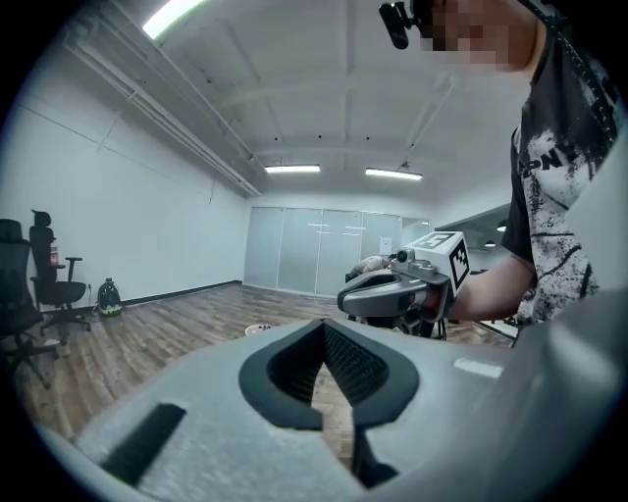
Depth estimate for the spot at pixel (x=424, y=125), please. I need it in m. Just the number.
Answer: 2.048
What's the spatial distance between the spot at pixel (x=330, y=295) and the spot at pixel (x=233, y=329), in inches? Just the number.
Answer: 100.3
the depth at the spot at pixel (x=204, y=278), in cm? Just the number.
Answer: 287.7
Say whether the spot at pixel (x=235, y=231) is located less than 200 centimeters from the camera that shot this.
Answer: Nope.
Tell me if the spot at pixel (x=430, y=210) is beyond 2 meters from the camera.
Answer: Yep.
